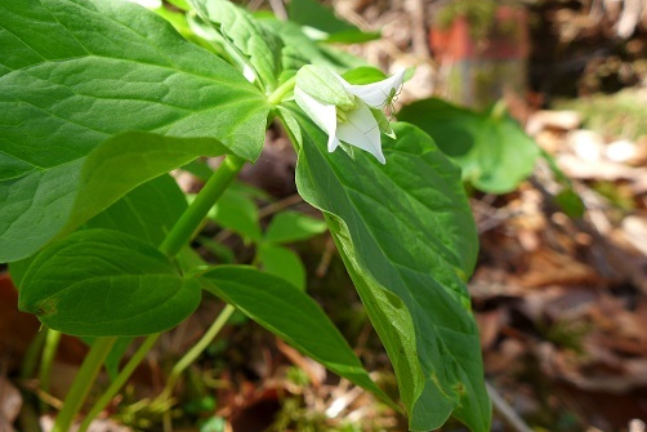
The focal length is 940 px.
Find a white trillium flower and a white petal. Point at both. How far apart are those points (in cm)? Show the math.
White trillium flower: pixel (347, 107), depth ≈ 30.9 cm
White petal: pixel (362, 132), depth ≈ 31.3 cm
Gap in the image plane ≈ 1.0 cm
Depth gap = 31.3 − 30.9 = 0.4 cm
Straight-line distance = √(gap in the image plane² + depth gap²) = √(1.0² + 0.4²) = 1.1 cm
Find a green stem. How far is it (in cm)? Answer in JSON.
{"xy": [106, 344], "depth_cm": 37.3}
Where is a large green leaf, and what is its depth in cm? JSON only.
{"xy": [53, 108], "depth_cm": 30.2}
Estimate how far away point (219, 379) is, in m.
0.597
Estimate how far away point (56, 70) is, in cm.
30.9
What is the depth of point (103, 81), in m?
0.313
